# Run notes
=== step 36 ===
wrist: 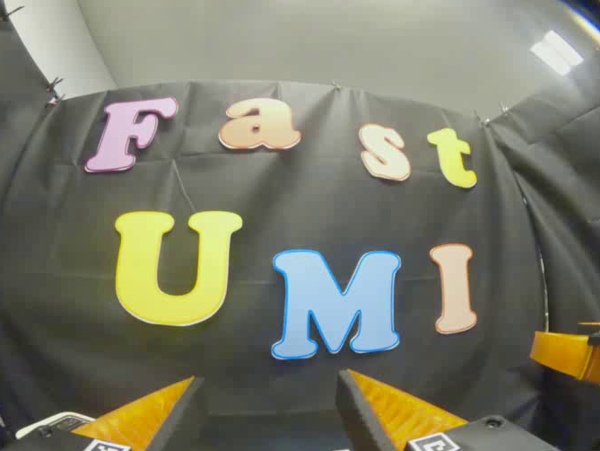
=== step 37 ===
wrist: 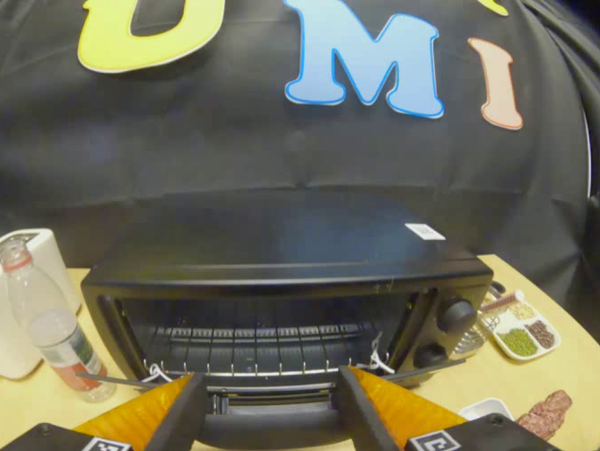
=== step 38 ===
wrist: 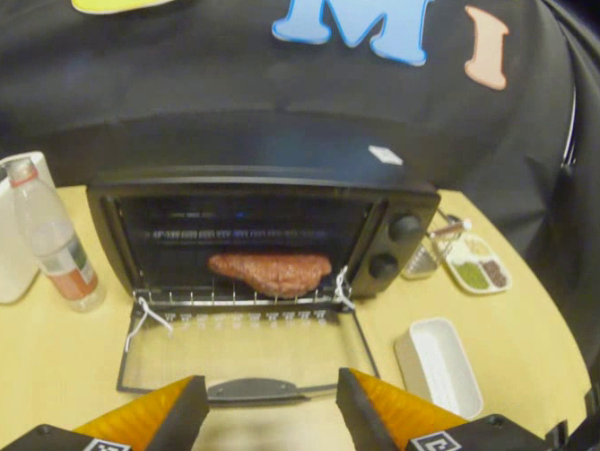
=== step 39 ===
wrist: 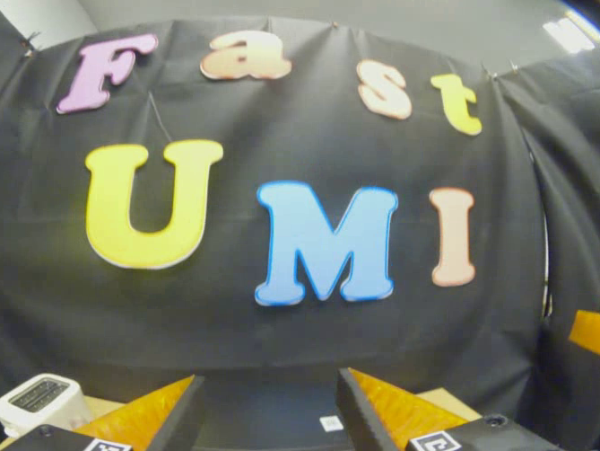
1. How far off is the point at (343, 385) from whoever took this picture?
about 13.0 centimetres
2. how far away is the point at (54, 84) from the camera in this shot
about 45.6 centimetres
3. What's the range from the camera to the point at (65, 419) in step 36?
about 32.9 centimetres
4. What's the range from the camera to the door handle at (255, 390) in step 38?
about 23.3 centimetres
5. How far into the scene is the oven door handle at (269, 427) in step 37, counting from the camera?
about 11.4 centimetres
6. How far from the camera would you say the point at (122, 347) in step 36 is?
about 55.7 centimetres
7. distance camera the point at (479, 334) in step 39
about 60.3 centimetres
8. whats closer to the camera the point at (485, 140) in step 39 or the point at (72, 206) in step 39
the point at (72, 206) in step 39
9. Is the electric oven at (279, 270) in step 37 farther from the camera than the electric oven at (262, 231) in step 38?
no
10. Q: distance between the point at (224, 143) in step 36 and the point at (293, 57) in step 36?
about 167.0 centimetres
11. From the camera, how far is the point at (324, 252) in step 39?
about 56.1 centimetres
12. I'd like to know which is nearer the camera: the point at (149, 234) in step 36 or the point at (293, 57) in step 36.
the point at (149, 234) in step 36
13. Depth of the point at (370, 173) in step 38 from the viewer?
about 28.3 centimetres
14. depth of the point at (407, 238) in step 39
about 59.8 centimetres
